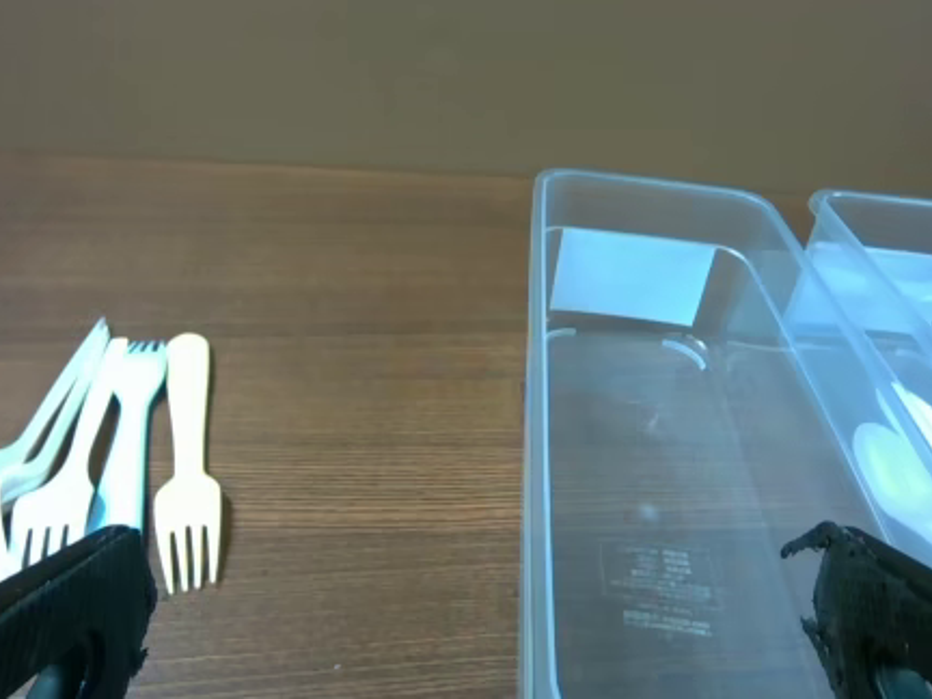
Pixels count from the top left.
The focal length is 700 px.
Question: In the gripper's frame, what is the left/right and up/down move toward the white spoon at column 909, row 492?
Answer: The gripper should go 17.8 centimetres right and 12.4 centimetres down.

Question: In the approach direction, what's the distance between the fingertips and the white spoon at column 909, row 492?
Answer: About 15.8 centimetres, forward only.

